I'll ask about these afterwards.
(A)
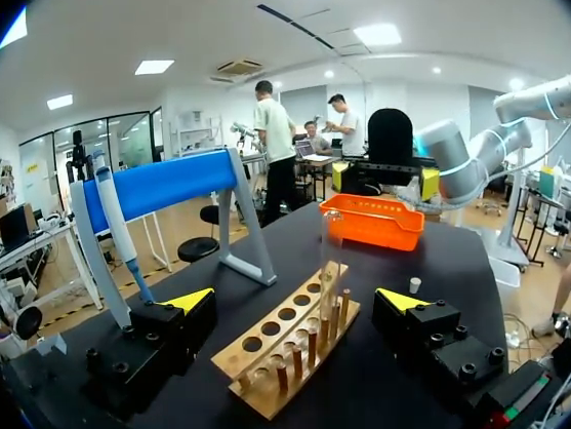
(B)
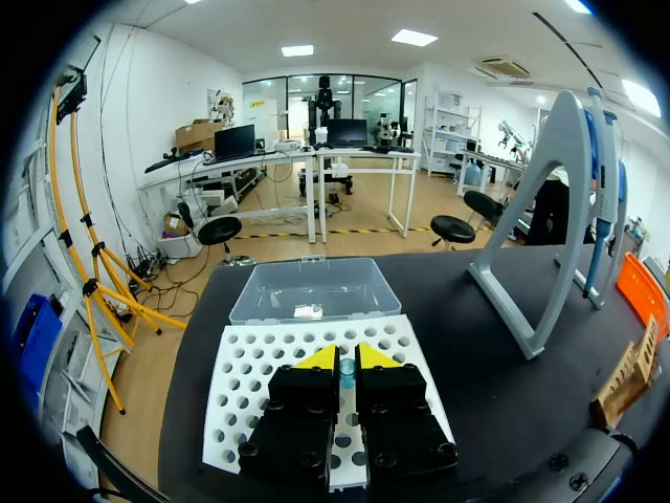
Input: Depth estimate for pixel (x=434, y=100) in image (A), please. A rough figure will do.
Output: It's 3.6 meters away.
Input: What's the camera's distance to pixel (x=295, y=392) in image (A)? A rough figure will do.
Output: Maybe 0.2 meters.
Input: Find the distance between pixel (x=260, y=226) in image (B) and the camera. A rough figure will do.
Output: Around 2.1 meters.
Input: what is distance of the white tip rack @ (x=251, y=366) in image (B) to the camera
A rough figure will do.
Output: It's 0.1 meters away.
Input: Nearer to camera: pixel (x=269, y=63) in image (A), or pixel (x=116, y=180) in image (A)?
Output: pixel (x=116, y=180) in image (A)
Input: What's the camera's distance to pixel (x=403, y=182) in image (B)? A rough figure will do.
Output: Depth: 3.4 meters.
